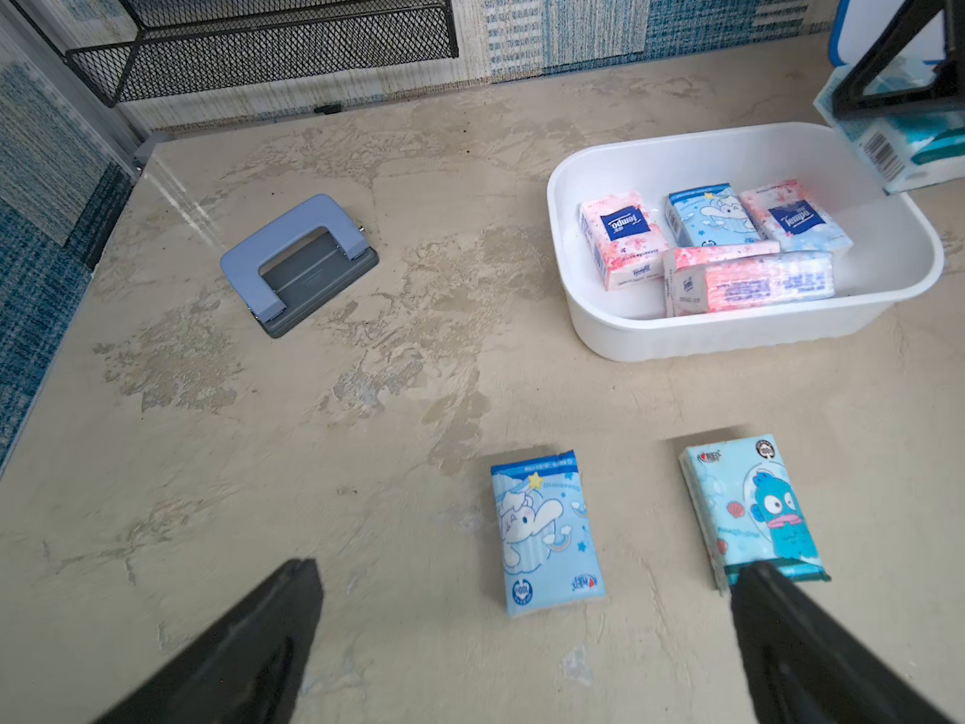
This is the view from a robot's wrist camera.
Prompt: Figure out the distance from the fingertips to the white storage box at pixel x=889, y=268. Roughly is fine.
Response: Approximately 0.34 m

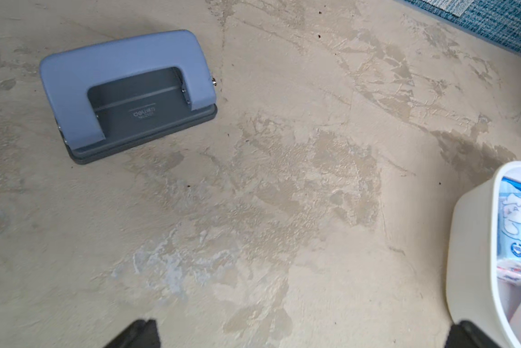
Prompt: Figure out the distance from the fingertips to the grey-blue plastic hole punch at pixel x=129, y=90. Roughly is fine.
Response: Approximately 0.21 m

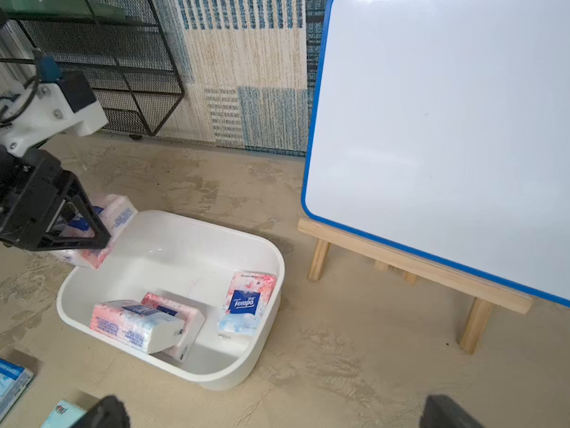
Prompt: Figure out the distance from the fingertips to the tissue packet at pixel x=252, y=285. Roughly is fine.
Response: Approximately 0.29 m

